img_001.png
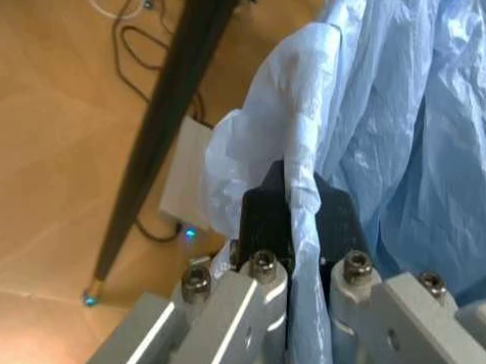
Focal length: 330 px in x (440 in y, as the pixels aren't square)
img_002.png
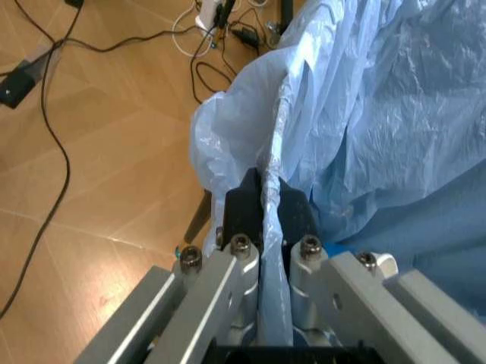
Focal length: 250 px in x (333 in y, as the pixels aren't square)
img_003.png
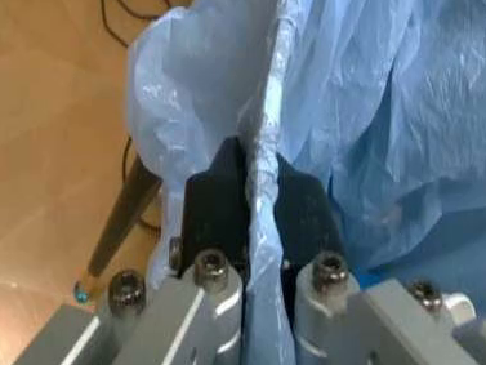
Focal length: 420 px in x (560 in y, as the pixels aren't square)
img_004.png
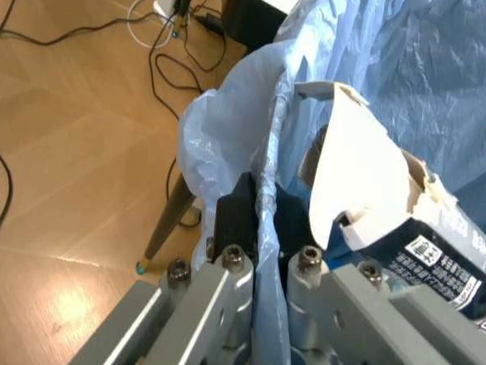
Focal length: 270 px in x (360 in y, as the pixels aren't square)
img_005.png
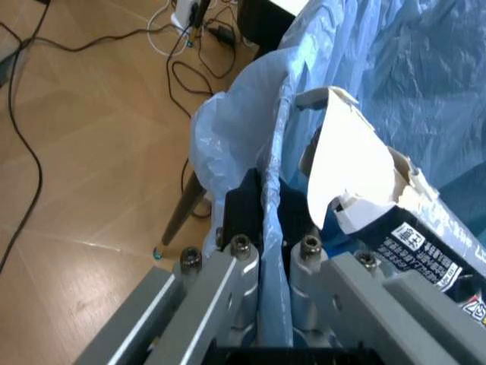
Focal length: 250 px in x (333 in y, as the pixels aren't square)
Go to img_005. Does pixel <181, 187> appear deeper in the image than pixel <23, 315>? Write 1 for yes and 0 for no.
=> 1
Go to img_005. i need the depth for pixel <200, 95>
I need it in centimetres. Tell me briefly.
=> Around 112.5 centimeters.
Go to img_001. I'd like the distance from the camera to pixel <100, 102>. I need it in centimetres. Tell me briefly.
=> Around 94.7 centimeters.
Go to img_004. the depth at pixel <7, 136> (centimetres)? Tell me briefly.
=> Pixel <7, 136> sits about 77.0 centimeters away.
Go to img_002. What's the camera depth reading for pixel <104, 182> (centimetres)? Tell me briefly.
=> Roughly 80.5 centimeters from the viewpoint.
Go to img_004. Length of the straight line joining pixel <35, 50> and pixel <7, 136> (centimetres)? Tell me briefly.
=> Around 25.7 centimeters, point to point.
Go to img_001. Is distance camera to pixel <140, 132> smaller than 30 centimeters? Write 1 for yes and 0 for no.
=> 0
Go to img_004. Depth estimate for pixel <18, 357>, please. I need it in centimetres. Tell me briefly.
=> Close to 63.1 centimeters.
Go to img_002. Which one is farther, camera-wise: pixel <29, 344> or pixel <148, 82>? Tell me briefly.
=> Pixel <148, 82> sits farther back.
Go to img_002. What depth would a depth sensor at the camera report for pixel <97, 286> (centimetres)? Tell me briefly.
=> Maybe 70.5 centimeters.
